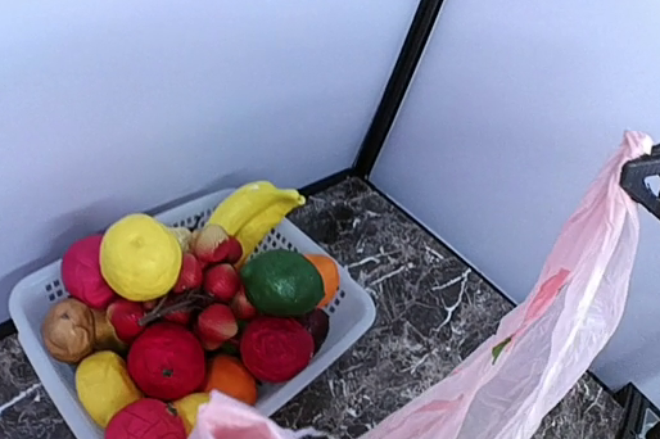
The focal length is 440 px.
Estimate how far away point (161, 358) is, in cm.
37.0
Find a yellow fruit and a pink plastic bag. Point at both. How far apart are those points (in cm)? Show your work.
Yellow fruit: pixel (140, 258), depth ≈ 34.9 cm
Pink plastic bag: pixel (591, 277), depth ≈ 17.8 cm
Difference across the image ≈ 27.0 cm
Depth difference = 34.9 − 17.8 = 17.1 cm
Straight-line distance = √(difference across the image² + depth difference²) = √(27.0² + 17.1²) = 32.0 cm
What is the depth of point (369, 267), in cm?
70.4
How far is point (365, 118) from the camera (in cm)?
84.2
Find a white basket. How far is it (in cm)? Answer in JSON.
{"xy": [37, 292], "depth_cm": 41.0}
